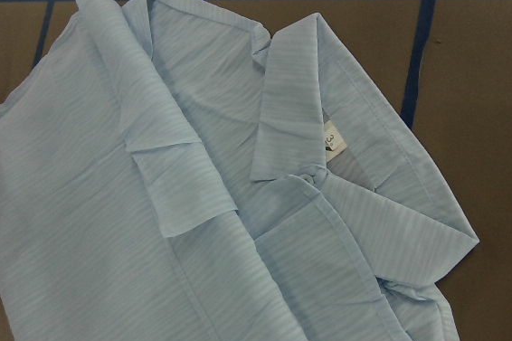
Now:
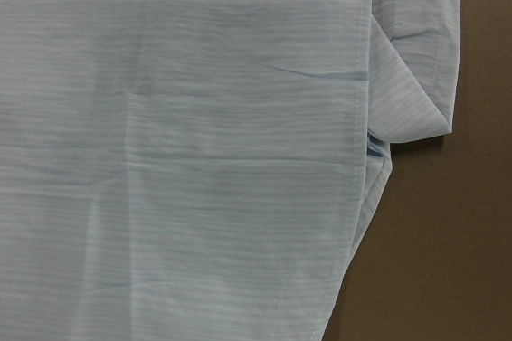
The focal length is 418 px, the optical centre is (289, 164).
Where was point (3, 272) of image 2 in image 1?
out of view
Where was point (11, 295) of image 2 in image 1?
out of view
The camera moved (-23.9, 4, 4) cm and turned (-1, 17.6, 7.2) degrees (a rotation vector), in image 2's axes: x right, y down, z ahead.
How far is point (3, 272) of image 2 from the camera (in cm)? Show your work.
In image 1: out of view, so can't triangulate
Estimated depth: about 27.1 cm
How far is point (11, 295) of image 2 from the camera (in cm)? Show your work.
In image 1: out of view, so can't triangulate
Estimated depth: about 26.9 cm
